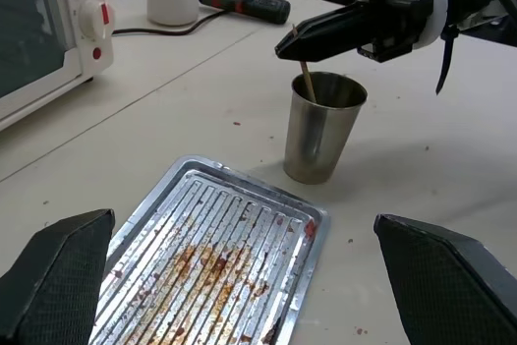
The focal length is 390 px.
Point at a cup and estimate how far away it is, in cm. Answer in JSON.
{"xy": [322, 126], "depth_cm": 30.5}
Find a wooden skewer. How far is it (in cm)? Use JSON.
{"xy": [308, 84], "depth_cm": 32.1}
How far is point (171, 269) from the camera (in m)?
0.270
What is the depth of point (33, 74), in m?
0.356
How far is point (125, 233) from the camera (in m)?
0.287
